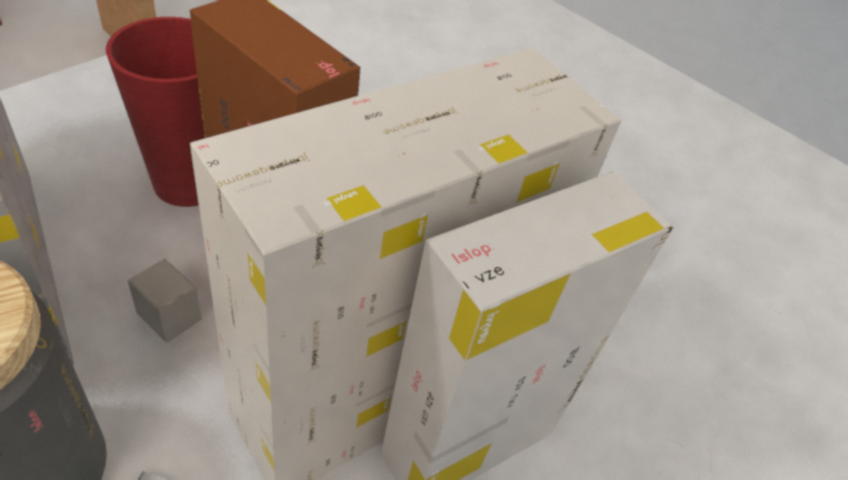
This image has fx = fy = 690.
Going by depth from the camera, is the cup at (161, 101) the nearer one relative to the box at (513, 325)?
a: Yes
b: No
b

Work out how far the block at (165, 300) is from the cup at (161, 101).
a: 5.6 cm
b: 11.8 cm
b

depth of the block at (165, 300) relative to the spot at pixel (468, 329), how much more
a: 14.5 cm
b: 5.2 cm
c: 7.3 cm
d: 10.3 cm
a

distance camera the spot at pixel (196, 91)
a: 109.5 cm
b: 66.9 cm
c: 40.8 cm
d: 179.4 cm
c

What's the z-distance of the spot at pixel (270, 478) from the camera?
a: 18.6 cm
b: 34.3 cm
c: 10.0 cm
b

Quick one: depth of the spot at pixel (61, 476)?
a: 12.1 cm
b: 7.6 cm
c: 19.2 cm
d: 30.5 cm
d

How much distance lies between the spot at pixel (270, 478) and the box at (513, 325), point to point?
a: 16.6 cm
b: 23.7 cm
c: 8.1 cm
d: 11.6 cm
a

